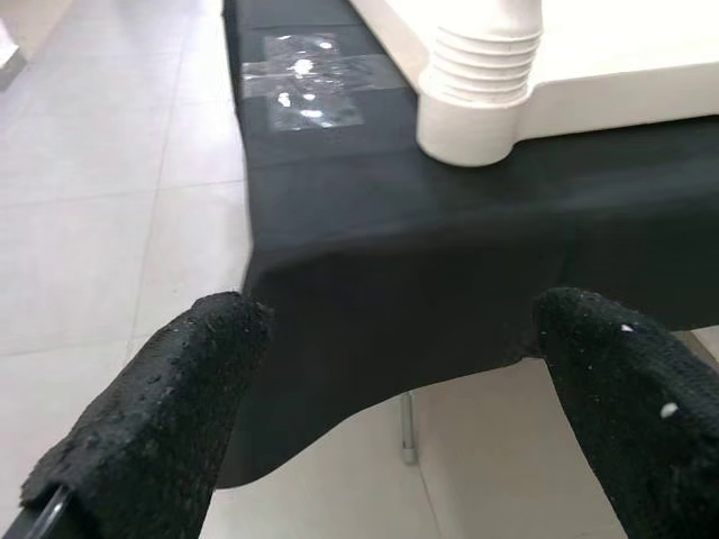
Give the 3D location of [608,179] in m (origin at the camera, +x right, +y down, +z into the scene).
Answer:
(0.132, -0.049, 0.243)

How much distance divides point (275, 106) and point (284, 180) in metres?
0.081

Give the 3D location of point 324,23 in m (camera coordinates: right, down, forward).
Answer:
(-0.033, -0.213, 0.390)

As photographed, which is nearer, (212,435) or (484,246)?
(212,435)

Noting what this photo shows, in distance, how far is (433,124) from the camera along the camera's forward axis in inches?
9.92

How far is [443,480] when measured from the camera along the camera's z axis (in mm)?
868

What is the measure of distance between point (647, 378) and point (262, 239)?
6.90 inches

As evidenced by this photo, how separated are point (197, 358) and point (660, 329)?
0.246 ft

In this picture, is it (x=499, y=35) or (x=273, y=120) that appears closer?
(x=499, y=35)

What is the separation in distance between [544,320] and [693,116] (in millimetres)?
272

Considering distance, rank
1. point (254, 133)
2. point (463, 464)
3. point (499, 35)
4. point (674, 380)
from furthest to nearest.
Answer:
point (463, 464) > point (254, 133) > point (499, 35) > point (674, 380)

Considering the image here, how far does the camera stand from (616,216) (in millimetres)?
227

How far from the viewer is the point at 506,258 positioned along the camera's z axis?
224 mm

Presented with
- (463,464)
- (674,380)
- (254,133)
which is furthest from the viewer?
(463,464)

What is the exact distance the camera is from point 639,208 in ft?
0.755

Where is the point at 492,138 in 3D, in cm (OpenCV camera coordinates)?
(6.9, -7.0, 24.2)

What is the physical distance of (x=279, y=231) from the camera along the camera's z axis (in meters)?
0.217

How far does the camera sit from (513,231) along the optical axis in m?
0.219

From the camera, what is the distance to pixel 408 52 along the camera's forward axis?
1.028ft

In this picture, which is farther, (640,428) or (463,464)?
(463,464)

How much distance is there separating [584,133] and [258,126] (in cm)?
19.8

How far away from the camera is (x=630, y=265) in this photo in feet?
0.796

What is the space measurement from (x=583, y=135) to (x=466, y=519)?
0.770 metres
